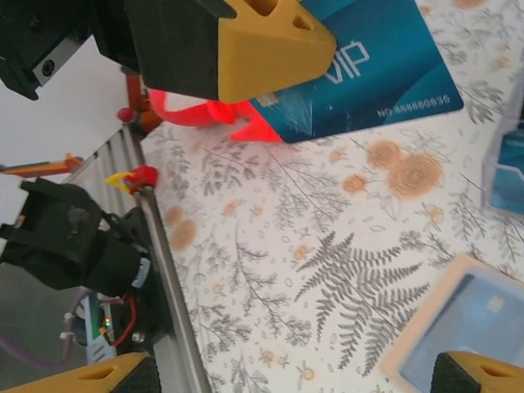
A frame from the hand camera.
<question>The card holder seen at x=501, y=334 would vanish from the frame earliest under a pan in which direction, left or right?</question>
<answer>Left</answer>
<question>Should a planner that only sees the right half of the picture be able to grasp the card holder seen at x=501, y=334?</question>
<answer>Yes</answer>
